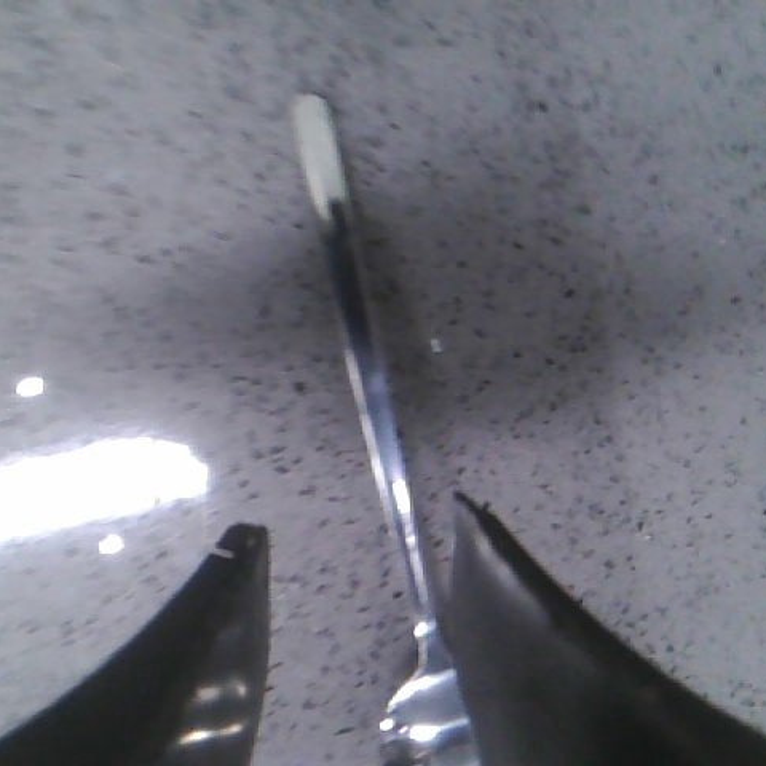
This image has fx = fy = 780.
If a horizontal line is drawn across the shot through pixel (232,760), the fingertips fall above it.
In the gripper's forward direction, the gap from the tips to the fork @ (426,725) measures 2.5 inches.
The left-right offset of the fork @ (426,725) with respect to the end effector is 0.7 inches to the right.
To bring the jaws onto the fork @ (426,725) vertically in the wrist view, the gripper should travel 3.6 inches down.
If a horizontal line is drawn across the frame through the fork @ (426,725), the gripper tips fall above it.
